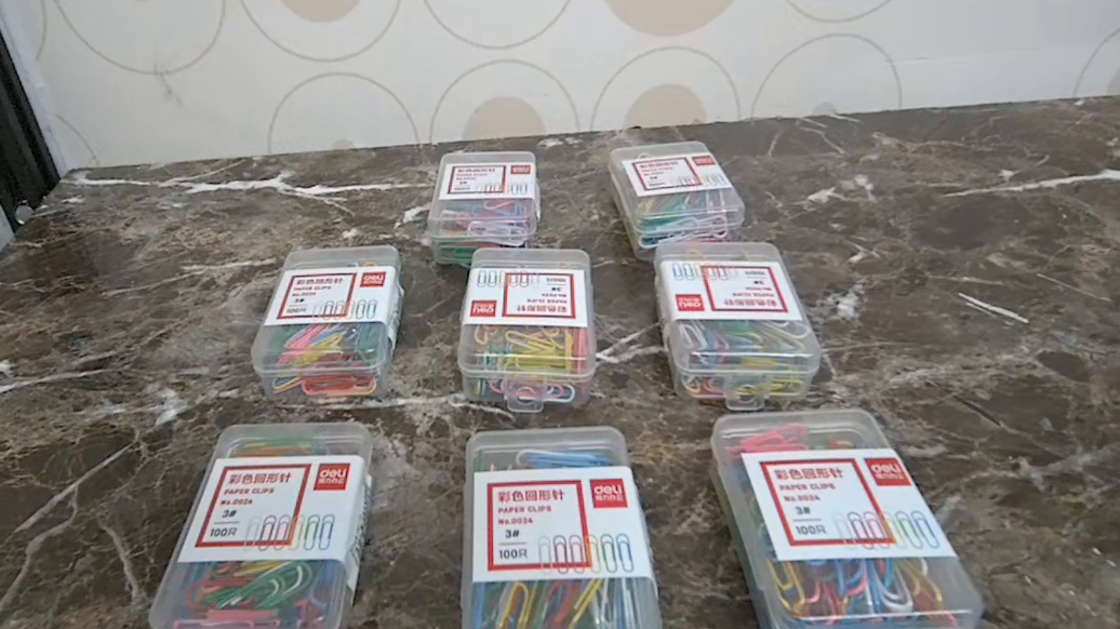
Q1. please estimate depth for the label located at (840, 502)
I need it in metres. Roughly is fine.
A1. 0.21 m

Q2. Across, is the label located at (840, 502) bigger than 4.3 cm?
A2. no

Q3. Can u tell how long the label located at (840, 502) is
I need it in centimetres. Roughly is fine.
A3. 5 cm

